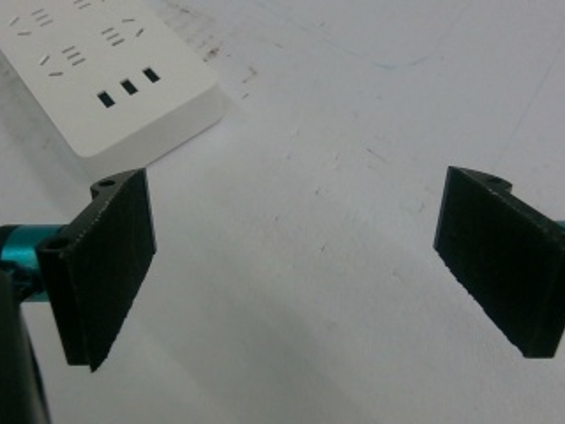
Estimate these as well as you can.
How far does the camera sit from pixel (507, 278)? roughly 8.6 centimeters
How far is pixel (230, 234) from pixel (507, 278)? roughly 13.7 centimeters
Need the closer of pixel (415, 285) and pixel (489, 131) to the camera. pixel (415, 285)
the depth at pixel (230, 234)? roughly 20.0 centimeters
What's the depth of pixel (195, 57) in this frame? roughly 21.5 centimeters
How much greater is the camera distance to pixel (362, 101) than to pixel (329, 338)? roughly 6.7 centimeters
Compute the norm of the vector from pixel (362, 101) to pixel (329, 338). roughly 14.8 centimeters
